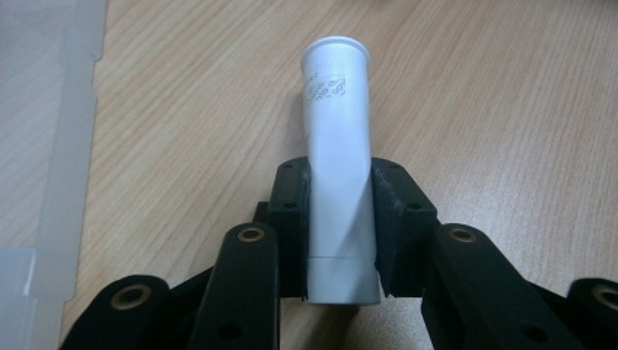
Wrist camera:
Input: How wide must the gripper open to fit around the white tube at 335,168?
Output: 1.8 centimetres
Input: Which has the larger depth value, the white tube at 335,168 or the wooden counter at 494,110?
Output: The wooden counter
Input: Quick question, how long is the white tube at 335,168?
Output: 8.1 centimetres
